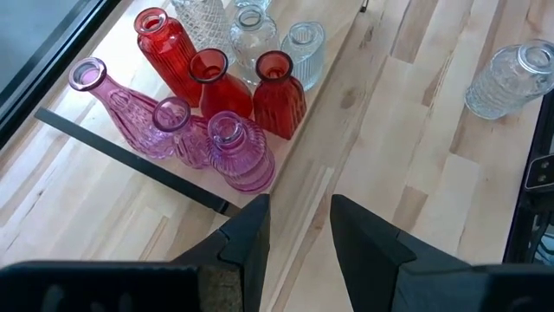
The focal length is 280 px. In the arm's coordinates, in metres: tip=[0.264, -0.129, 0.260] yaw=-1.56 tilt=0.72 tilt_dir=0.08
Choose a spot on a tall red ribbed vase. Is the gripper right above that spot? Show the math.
Tall red ribbed vase: at (166, 46)
Where the gripper would land: (301, 248)
Offset right in the picture ≈ -0.134 m
Offset up in the picture ≈ 0.191 m
Picture right, in the arm's axes = (cos(yaw), sin(yaw)) = (cos(-1.56), sin(-1.56)) = (0.011, -1.000)
Picture up, in the arm's axes = (-sin(yaw), cos(yaw)) = (1.000, 0.011)
Move = offset right · picture right + offset up · picture up = -0.134 · (0.011, -1.000) + 0.191 · (1.000, 0.011) = (0.190, 0.136) m
Target = tip + move = (0.264, -0.129) + (0.190, 0.136) = (0.454, 0.007) m
Distance to move = √(0.190² + 0.136²) = 0.234 m
Lined up (within 0.02 m)? 0.234 ≥ 0.02, so no
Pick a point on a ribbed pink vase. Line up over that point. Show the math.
Ribbed pink vase: at (241, 155)
Where the gripper would land: (301, 248)
Offset right in the picture ≈ -0.053 m
Offset up in the picture ≈ 0.074 m
Picture right, in the arm's axes = (cos(yaw), sin(yaw)) = (cos(-1.56), sin(-1.56)) = (0.011, -1.000)
Picture up, in the arm's axes = (-sin(yaw), cos(yaw)) = (1.000, 0.011)
Move = offset right · picture right + offset up · picture up = -0.053 · (0.011, -1.000) + 0.074 · (1.000, 0.011) = (0.073, 0.054) m
Target = tip + move = (0.264, -0.129) + (0.073, 0.054) = (0.337, -0.075) m
Distance to move = √(0.073² + 0.054²) = 0.091 m
Already lined up (within 0.02 m)? 0.091 ≥ 0.02, so no
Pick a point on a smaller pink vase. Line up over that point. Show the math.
Smaller pink vase: at (174, 120)
Where the gripper would land: (301, 248)
Offset right in the picture ≈ -0.116 m
Offset up in the picture ≈ 0.105 m
Picture right, in the arm's axes = (cos(yaw), sin(yaw)) = (cos(-1.56), sin(-1.56)) = (0.011, -1.000)
Picture up, in the arm's axes = (-sin(yaw), cos(yaw)) = (1.000, 0.011)
Move = offset right · picture right + offset up · picture up = -0.116 · (0.011, -1.000) + 0.105 · (1.000, 0.011) = (0.104, 0.117) m
Target = tip + move = (0.264, -0.129) + (0.104, 0.117) = (0.368, -0.012) m
Distance to move = √(0.104² + 0.117²) = 0.157 m
Already lined up (within 0.02 m)? 0.157 ≥ 0.02, so no
